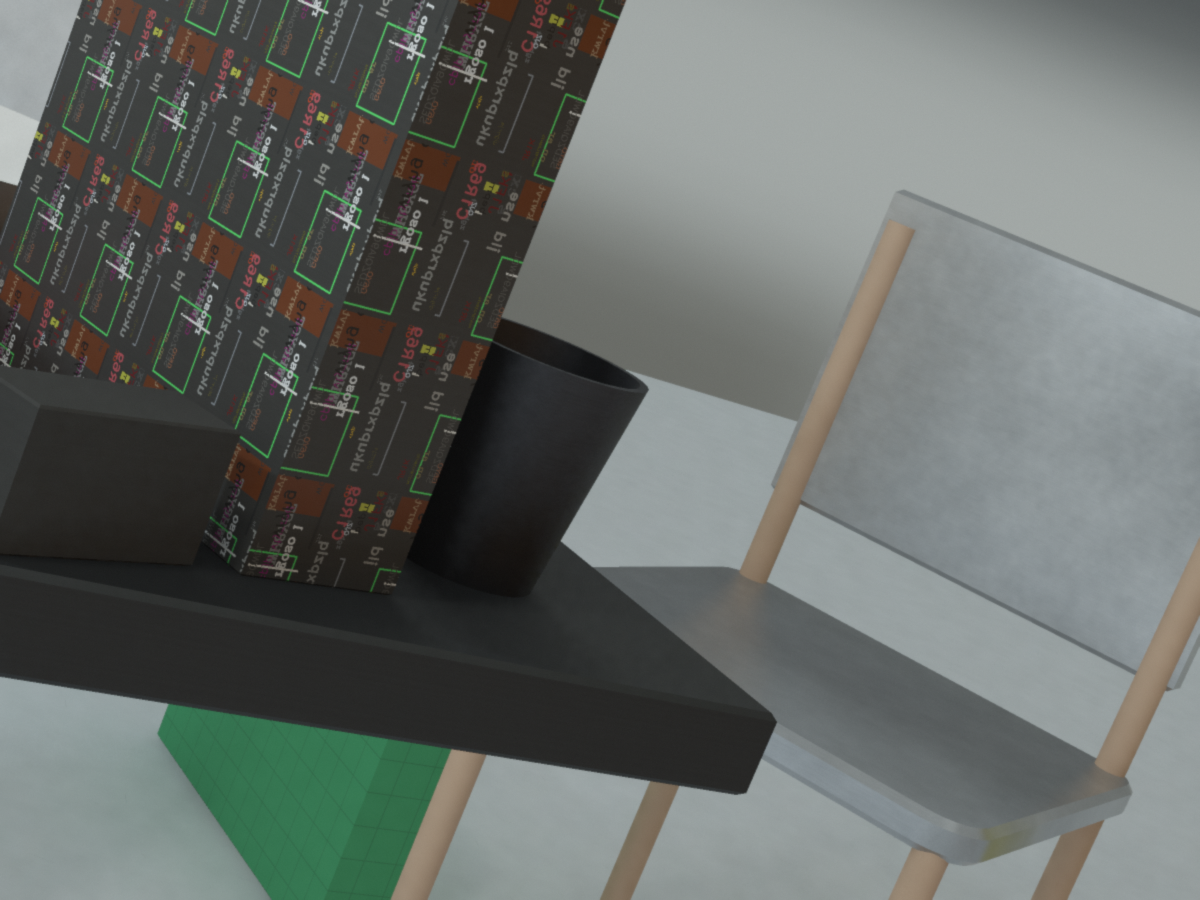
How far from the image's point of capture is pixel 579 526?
4.118 metres

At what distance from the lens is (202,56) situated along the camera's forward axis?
2.136ft

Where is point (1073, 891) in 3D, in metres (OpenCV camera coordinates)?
(0.693, 0.646, 3.072)

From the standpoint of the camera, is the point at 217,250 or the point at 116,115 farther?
the point at 116,115

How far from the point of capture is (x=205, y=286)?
0.631 meters

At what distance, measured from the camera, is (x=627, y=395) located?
672 millimetres

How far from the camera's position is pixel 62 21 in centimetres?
127.0

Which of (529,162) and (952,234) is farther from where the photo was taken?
(952,234)

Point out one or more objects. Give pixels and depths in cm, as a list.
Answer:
- cup (523,460): 66.6 cm

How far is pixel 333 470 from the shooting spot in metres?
0.603

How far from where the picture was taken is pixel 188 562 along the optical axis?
58.5cm

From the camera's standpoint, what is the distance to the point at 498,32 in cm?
57.9

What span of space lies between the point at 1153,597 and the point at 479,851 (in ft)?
2.865

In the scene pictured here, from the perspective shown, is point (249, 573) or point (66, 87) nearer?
point (249, 573)

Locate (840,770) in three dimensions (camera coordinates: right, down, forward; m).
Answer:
(0.173, 0.230, 1.507)

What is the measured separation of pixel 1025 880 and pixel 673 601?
145.8cm

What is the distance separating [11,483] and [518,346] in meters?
0.233

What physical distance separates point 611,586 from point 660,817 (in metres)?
1.306
